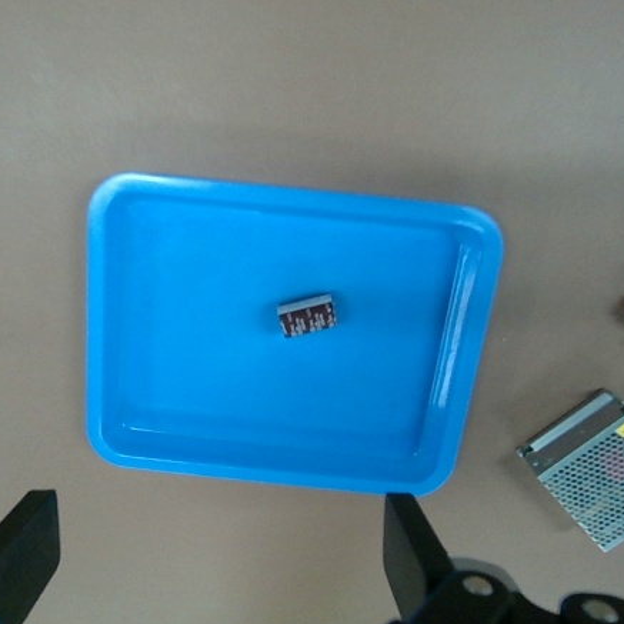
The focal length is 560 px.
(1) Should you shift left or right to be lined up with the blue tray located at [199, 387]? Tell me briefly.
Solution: Pretty sure it's left.
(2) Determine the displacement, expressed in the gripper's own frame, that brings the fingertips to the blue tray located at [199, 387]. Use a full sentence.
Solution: It's 4.3cm to the left, 3.6cm down and 34.6cm forward in the gripper's frame.
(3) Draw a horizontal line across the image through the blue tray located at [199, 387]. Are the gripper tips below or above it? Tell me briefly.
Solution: In the image, the gripper tips are below the blue tray located at [199, 387].
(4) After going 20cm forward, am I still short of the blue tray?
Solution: yes
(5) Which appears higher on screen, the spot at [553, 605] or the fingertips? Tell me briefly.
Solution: The fingertips are higher in the picture.
